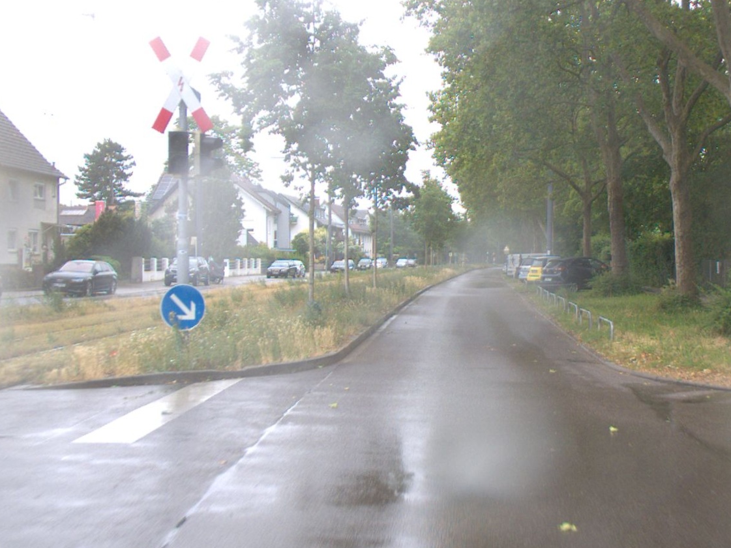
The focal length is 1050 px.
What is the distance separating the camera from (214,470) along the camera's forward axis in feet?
46.6

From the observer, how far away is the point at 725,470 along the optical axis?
7.74m

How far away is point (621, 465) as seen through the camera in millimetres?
7747

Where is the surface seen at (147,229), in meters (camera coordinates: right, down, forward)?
(-2.87, -0.57, 14.35)

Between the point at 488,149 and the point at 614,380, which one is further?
the point at 488,149

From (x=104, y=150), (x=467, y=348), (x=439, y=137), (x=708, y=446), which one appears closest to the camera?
(x=708, y=446)

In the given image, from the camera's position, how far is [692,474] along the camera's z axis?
7.55 metres

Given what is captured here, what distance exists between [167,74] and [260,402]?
4.36 metres

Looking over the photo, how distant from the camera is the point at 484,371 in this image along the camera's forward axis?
597 inches

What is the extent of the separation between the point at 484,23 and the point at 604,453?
21.1 m

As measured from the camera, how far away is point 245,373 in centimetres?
1416

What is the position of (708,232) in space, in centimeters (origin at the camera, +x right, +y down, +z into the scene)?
(1336, -155, 3998)

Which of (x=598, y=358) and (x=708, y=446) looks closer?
(x=708, y=446)

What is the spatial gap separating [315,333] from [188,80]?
4.47 m

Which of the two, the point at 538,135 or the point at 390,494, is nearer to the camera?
the point at 390,494

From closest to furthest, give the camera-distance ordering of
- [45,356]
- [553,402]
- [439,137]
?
[553,402] < [45,356] < [439,137]

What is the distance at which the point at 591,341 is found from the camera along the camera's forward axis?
2050cm

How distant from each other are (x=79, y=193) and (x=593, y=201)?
132ft

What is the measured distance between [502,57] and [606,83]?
7.60 m

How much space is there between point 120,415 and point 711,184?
2648cm

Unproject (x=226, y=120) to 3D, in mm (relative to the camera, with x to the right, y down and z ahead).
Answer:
(-1854, -1975, 14397)

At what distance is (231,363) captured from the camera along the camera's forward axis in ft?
47.6

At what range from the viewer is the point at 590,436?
30.4 ft
